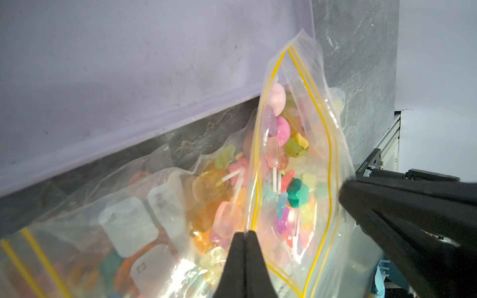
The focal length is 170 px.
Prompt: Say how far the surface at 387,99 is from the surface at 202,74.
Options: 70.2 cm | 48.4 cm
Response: 48.4 cm

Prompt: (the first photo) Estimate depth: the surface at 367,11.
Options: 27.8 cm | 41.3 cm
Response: 27.8 cm

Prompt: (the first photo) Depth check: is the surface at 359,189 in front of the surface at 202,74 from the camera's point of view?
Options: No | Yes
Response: Yes

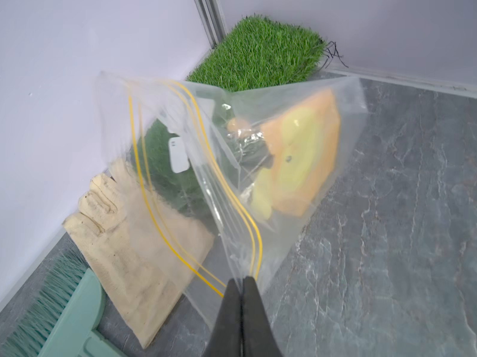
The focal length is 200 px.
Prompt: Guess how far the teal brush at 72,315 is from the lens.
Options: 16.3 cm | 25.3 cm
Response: 25.3 cm

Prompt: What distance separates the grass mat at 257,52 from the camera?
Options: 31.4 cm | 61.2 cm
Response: 31.4 cm

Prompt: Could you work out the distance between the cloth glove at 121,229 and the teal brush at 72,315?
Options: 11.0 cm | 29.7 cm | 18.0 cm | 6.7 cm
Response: 11.0 cm

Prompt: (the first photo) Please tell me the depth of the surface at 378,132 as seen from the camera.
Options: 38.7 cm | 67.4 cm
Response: 38.7 cm

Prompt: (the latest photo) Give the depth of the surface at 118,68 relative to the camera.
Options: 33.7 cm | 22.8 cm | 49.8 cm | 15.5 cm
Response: 33.7 cm

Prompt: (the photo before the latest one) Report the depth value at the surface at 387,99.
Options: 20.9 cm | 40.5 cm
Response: 40.5 cm

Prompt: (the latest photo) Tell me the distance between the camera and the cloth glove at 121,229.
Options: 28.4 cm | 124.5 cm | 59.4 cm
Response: 28.4 cm

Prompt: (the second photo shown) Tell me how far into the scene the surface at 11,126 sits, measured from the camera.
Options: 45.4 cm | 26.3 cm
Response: 26.3 cm

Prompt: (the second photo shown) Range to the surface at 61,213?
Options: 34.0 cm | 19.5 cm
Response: 34.0 cm

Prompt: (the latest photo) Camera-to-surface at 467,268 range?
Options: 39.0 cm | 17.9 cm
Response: 17.9 cm

